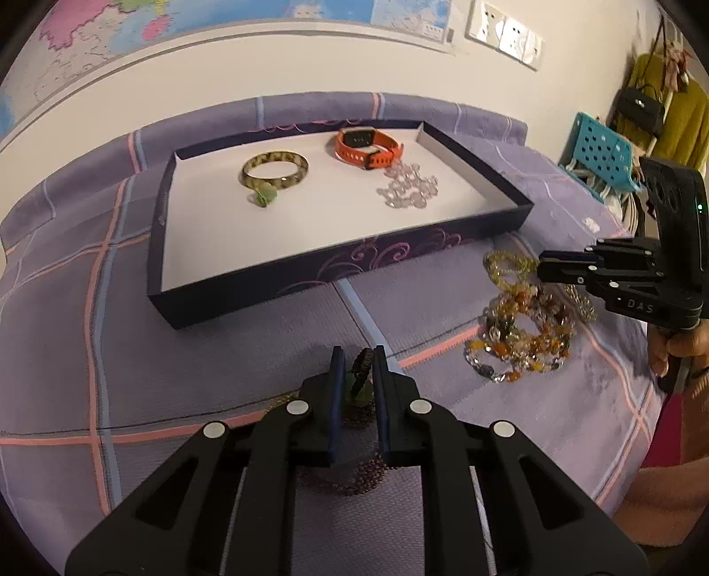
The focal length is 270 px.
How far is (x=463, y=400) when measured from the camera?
0.125m

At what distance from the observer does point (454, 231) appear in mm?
177

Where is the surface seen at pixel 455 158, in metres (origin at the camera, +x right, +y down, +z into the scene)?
(0.115, -0.147, 0.274)

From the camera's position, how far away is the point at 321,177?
22.9 centimetres

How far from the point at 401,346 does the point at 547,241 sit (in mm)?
205

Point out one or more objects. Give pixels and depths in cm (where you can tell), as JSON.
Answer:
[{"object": "clear bead bracelet", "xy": [407, 188]}, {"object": "purple bead necklace", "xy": [355, 479]}, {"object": "green pendant", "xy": [359, 395], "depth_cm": 11.8}, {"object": "mottled bangle", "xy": [275, 171]}, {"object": "orange watch", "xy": [367, 146]}, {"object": "dark tray", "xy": [266, 284], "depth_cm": 13.5}]

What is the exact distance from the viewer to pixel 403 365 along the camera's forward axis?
13.5 centimetres

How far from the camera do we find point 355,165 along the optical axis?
250 millimetres

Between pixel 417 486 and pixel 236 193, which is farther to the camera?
pixel 236 193

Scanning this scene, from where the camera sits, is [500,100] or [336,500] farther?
[500,100]

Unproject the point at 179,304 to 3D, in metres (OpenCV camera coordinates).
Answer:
(-0.088, 0.009, 0.115)

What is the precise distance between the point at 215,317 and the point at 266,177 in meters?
0.140

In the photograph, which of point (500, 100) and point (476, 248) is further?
point (500, 100)

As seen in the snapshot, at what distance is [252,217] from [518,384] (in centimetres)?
21.0

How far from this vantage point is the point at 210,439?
60 mm

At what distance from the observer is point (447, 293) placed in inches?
6.59

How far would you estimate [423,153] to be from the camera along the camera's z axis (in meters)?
0.295

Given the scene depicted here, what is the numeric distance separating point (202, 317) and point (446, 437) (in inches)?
5.07
